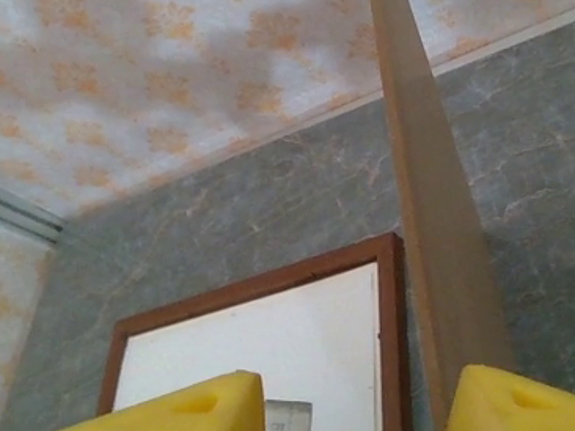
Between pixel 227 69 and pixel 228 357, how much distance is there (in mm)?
271

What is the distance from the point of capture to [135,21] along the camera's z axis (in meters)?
0.562

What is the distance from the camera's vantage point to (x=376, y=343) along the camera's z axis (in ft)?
1.503

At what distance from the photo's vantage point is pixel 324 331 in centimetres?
49.6

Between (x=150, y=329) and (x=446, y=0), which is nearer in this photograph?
(x=446, y=0)

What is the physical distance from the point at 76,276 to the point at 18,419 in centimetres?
16.8

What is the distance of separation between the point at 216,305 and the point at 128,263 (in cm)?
18.6

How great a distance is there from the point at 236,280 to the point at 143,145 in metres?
0.229

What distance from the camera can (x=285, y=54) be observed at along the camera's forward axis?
577 mm

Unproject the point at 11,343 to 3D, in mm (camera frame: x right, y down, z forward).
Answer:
(-351, 163, 848)

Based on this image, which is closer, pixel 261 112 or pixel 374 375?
pixel 374 375

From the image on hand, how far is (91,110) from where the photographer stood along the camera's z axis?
0.686m

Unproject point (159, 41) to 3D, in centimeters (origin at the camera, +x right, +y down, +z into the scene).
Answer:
(-11.9, -16.3, 58.3)

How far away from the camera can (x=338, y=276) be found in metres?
0.510

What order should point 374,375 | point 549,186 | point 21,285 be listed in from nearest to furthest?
point 549,186
point 374,375
point 21,285

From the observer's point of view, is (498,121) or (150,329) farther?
(150,329)

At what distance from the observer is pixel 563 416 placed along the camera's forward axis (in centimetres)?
7.3

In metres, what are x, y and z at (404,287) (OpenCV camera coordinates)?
(0.090, 0.054, 0.468)

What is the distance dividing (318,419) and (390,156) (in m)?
0.222

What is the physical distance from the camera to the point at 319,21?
1.758 ft

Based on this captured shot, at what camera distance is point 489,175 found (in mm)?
455

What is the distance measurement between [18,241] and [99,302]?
224 millimetres

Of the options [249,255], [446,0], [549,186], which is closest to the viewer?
[549,186]
